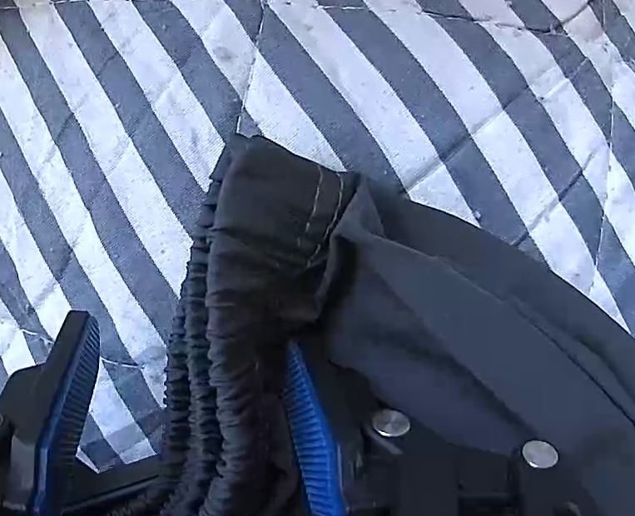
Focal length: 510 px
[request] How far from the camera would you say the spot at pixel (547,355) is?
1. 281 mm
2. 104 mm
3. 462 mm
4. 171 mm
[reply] 2.
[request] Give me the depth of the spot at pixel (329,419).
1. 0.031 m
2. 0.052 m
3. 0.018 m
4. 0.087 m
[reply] 4.
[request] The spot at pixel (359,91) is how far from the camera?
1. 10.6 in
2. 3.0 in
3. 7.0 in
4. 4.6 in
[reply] 4.
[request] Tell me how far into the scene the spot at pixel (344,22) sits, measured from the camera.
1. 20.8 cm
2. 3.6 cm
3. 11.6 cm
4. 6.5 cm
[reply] 3.
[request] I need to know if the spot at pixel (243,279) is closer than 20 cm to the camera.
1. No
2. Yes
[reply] 2.
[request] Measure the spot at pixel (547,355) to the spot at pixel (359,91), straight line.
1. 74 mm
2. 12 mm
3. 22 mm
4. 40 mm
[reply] 1.
